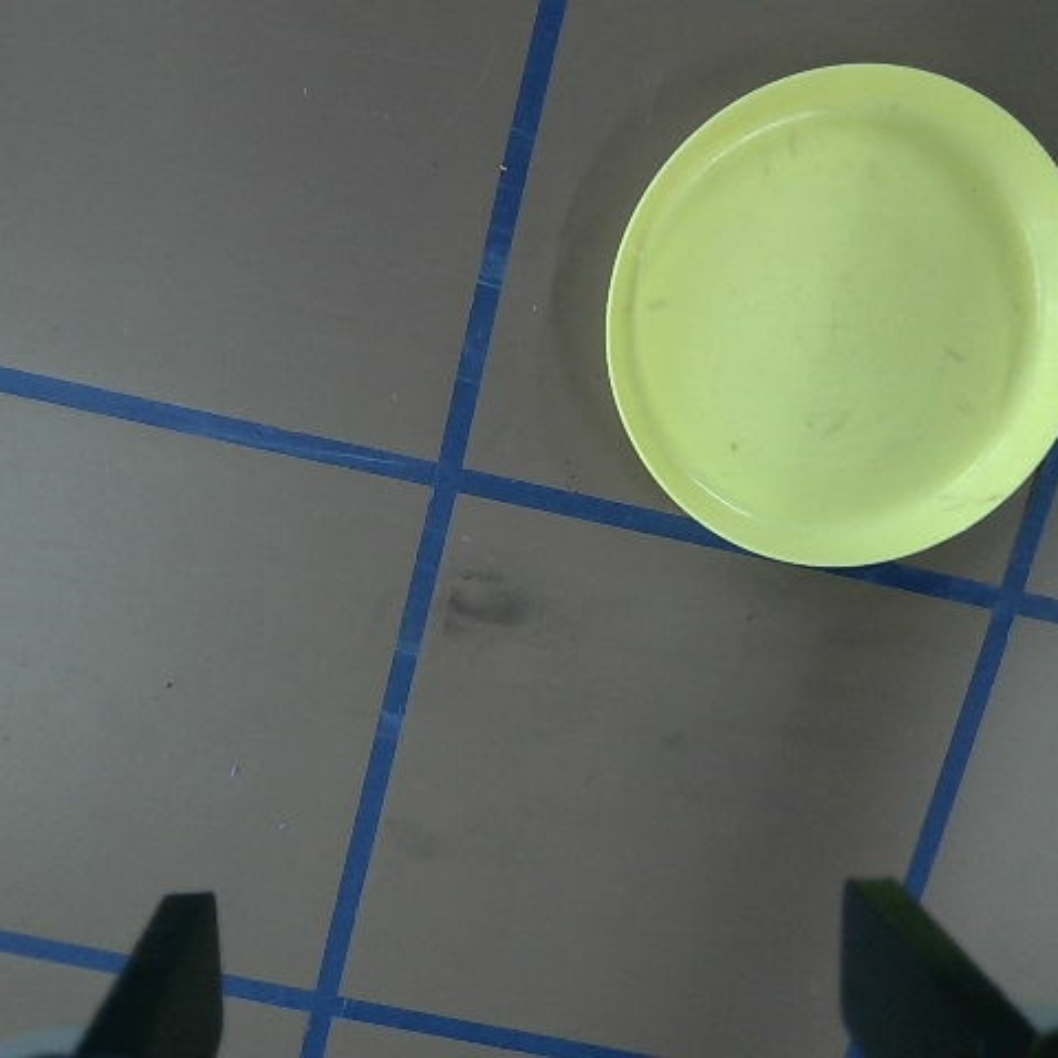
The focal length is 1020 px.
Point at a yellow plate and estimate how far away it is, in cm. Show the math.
Position in the image: (849, 298)
Endpoints: (671, 494), (1031, 134)
Size in pixels = √((1031 - 671)² + (494 - 134)²) = 509 px
Real size ≈ 18.4 cm
Depth = focal length · real size / size in pixels = 1020 · 18.4 / 509 = 36.9 cm
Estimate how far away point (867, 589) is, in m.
0.420
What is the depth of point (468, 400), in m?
0.403
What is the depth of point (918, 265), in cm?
39.4
